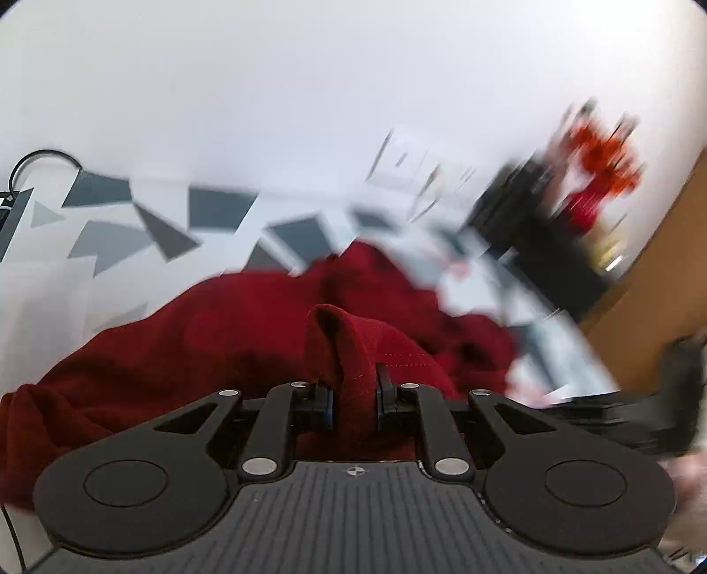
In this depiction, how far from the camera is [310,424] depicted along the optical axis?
9.4 cm

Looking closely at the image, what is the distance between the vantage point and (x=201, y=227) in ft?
1.17

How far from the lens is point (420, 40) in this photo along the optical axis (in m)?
0.37

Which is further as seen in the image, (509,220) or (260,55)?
(509,220)

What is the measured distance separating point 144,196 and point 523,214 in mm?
681

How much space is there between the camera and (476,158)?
0.58 m

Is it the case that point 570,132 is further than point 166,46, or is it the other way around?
point 570,132

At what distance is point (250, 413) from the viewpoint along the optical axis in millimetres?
84

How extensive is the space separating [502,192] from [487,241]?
11.4cm

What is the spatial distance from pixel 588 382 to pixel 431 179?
47.7cm

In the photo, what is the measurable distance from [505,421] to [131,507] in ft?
0.30

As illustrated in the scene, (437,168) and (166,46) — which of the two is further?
(437,168)

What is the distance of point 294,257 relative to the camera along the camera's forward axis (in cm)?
38.7

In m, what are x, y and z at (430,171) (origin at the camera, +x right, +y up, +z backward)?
(0.135, 0.220, -0.559)

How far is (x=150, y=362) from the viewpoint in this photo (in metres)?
0.20

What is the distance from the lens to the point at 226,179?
1.421 feet

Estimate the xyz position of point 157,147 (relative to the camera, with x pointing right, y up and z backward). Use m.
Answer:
(-0.265, 0.195, -0.354)
